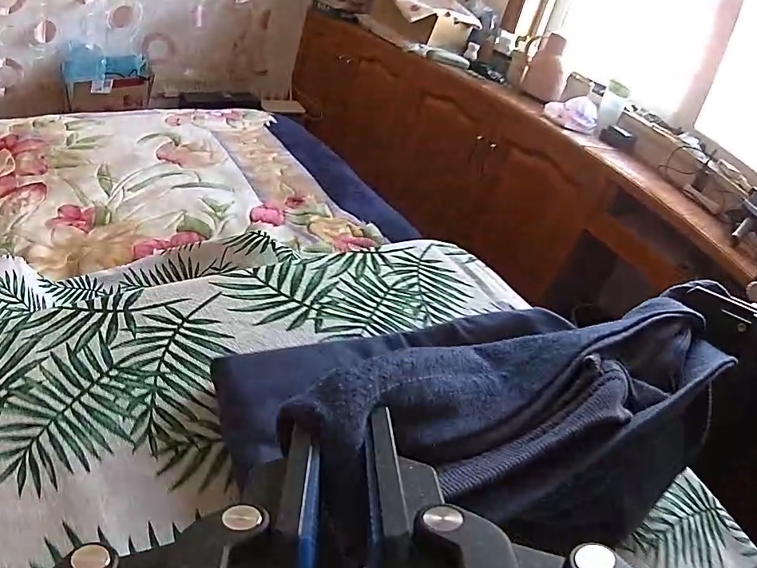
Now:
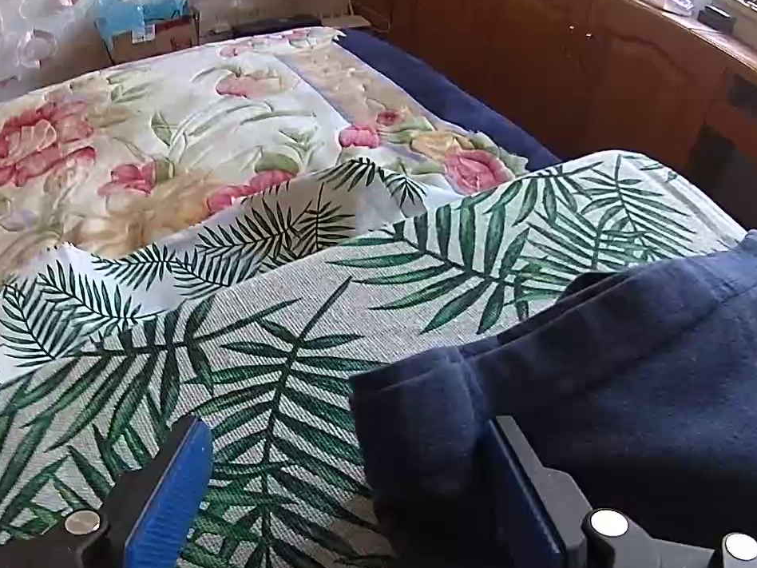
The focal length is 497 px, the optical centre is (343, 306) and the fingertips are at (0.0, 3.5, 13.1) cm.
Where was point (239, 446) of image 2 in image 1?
[144, 362]
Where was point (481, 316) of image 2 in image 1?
[291, 322]
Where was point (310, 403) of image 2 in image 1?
[186, 348]
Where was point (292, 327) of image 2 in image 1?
[183, 312]
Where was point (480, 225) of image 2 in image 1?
[307, 275]
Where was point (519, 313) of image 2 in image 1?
[315, 325]
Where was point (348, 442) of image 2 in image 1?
[204, 370]
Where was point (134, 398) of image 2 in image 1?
[91, 333]
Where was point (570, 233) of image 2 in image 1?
[368, 287]
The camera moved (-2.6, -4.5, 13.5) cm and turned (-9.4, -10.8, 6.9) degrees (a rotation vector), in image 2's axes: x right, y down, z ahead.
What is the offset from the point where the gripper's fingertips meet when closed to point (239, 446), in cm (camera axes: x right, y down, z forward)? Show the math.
In image 1: (144, 362)
Lens distortion: small
Without the rotation = (144, 362) rotated by (9.4, 10.8, -6.9) degrees = (250, 296)
Shift in y = 296 - 446 = -150 px
Pixels from centre = 296 - 306 = -10 px
Depth = (focal length × move down - pixels from centre × move ahead) / shift = (497 × (-4.5) - (-10) × 13.5) / (-150) = (-2236.5 - (-135)) / (-150) = -2101.5 / (-150) = 14.0 cm
Right of the camera ≈ -3.1 cm
Down from the camera ≈ 4.1 cm
Offset = (right, down, depth) - fingertips = (-3.1, 4.1, 14.0) - (0.0, 3.5, 13.1) = (-3.1, 0.6, 0.9) cm
Would the fingertips close on that exact spot? maybe
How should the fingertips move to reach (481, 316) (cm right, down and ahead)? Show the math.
In image 1: (291, 322)
Lens distortion: small
Without the rotation = (291, 322) rotated by (9.4, 10.8, -6.9) degrees = (382, 241)
Shift in x = 382 - 481 = -99 px
Pixels from centre = 382 - 343 = 39 px
Depth = (focal length × move right - pixels from centre × move ahead) / shift = (497 × (-2.6) - 39 × 13.5) / (-99) = (-1292.2 - 526.5) / (-99) = -1818.7 / (-99) = 18.4 cm
Right of the camera = (x - centre x) × depth / focal length = (481 - 343) × 18.4 / 497 = 5.1 cm
Down from the camera = (y - centre y) × depth / focal length = (316 - 306) × 18.4 / 497 = 0.4 cm
Offset = (right, down, depth) - fingertips = (5.1, 0.4, 18.4) - (0.0, 3.5, 13.1) = (5.1, -3.1, 5.3) cm
Would the fingertips close on that exact spot? no
